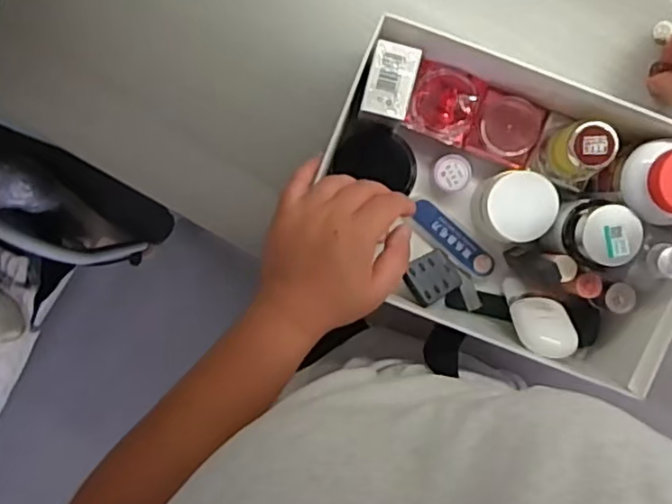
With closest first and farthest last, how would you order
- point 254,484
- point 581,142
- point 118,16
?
point 254,484 < point 581,142 < point 118,16

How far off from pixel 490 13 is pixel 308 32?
170 mm

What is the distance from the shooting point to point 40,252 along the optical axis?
0.984 m

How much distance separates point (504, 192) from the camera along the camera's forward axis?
20.35 inches

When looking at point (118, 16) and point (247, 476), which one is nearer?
point (247, 476)

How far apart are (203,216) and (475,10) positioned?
0.320 meters

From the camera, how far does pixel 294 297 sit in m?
0.438

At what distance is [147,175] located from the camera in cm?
57.5

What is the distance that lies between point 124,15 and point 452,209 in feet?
1.153

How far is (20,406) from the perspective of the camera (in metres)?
1.443

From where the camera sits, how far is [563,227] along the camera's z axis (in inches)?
20.11

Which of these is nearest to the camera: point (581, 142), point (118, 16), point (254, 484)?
point (254, 484)

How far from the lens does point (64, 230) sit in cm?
109.1

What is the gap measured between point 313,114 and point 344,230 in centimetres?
19.0

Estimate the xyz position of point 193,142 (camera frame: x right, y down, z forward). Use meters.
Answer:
(-0.135, -0.104, 0.584)

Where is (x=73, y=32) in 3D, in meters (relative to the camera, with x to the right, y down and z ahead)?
(-0.243, -0.203, 0.565)

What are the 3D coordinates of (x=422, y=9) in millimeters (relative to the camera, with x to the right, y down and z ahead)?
(80, -224, 571)

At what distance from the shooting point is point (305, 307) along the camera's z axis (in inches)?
17.22

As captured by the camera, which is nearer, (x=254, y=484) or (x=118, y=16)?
(x=254, y=484)

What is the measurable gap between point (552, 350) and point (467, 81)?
23.3 centimetres

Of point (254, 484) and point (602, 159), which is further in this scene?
point (602, 159)

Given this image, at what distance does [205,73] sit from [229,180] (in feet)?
0.338

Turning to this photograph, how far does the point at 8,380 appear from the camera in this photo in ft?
3.142
